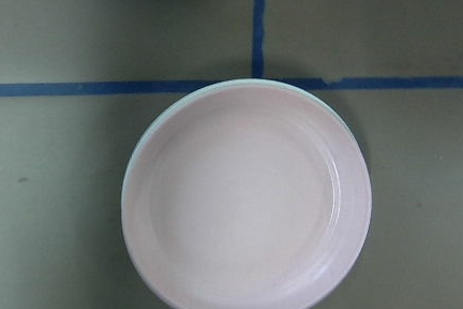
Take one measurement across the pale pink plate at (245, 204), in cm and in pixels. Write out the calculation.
True size ≈ 20.2 cm
Opposite edges: (121, 202), (370, 202)
Size in pixels = 370 − 121 = 249 px
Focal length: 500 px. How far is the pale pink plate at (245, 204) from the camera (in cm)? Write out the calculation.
Depth = focal length × true size / size in pixels = 500 × 20.2 / 249 = 40.6 cm
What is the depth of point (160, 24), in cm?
38.4
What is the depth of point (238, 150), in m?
0.41
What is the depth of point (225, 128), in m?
0.40
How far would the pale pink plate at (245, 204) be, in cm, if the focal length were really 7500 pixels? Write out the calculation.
Depth = focal length × true size / size in pixels = 7500 × 20.2 / 249 = 608.4 cm
